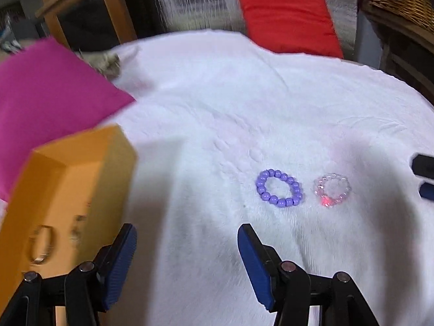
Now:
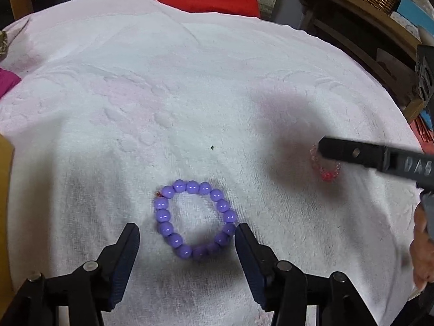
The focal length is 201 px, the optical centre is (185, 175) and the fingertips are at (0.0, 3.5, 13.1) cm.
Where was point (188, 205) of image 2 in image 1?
[264, 217]
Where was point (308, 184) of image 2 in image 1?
[355, 215]
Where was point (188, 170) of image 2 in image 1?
[268, 193]
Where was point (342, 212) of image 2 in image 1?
[378, 239]
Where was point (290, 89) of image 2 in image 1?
[356, 135]
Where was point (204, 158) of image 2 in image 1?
[281, 186]
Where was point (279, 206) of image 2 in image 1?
[328, 228]
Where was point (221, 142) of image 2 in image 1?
[296, 177]
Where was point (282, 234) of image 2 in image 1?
[325, 248]
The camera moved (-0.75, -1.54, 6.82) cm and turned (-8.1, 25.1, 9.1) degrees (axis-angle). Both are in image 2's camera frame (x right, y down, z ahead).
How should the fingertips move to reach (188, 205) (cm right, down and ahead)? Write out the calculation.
In image 1: (264, 217)
Lens distortion: small
Without the rotation = (264, 217) rotated by (8.1, -25.1, -9.1) degrees = (175, 181)
Parallax in y = 181 - 205 = -24 px
Pixels from centre = 181 - 175 = 6 px
Depth = (focal length * move down - pixels from centre * move ahead) / parallax = (201 * (-1.54) - 6 * 6.82) / (-24) = (-309.54 - 40.92) / (-24) = -350.46 / (-24) = 14.6 cm
Right of the camera = (x - centre x) * depth / focal length = (188 - 185) * 14.6 / 201 = 0.2 cm
Down from the camera = (y - centre y) * depth / focal length = (205 - 175) * 14.6 / 201 = 2.2 cm
From the fingertips = (right, down, depth) - fingertips = (0.2, 2.2, 14.6) - (0.0, 3.5, 13.1) = (0.2, -1.3, 1.5) cm
Between the fingers? no
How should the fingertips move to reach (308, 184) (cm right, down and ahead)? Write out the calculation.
In image 1: (355, 215)
Lens distortion: too large to triangulate
Estimated depth ≈ 15.7 cm
Right of the camera ≈ 11.1 cm
Down from the camera ≈ 0.8 cm
From the fingertips = (right, down, depth) - fingertips = (11.1, 0.8, 15.7) - (0.0, 3.5, 13.1) = (11.1, -2.7, 2.6) cm
Between the fingers? no
